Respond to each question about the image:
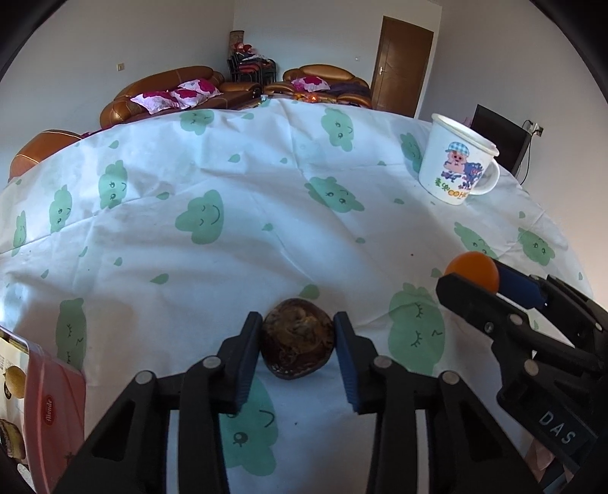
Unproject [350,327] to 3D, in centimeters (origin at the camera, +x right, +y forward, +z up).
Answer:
(2.5, 10.2, -3.1)

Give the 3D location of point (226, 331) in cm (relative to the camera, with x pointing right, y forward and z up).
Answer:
(-4.0, 12.3, -4.1)

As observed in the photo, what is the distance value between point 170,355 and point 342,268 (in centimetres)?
12.2

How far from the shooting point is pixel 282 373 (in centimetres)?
10.1

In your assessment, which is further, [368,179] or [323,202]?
[368,179]

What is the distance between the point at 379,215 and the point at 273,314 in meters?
0.145

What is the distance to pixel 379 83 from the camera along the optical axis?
2.959 meters

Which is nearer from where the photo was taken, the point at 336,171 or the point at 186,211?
the point at 186,211

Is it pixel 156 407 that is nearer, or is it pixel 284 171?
pixel 156 407

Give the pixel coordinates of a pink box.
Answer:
(49, 403)

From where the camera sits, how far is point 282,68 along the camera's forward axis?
3.045 meters

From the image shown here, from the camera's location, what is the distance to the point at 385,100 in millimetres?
3165

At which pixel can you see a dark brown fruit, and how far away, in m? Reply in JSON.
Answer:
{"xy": [298, 348], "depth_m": 0.100}

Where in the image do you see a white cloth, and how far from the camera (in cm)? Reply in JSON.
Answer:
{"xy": [266, 236], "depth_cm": 17.5}

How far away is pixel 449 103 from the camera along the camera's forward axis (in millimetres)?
2259

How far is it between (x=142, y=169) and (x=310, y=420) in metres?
0.278

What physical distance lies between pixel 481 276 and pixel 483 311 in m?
0.029

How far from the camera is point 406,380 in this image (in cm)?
6.5

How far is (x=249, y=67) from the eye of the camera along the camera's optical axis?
2716mm

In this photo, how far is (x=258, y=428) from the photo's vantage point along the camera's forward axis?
0.300 feet
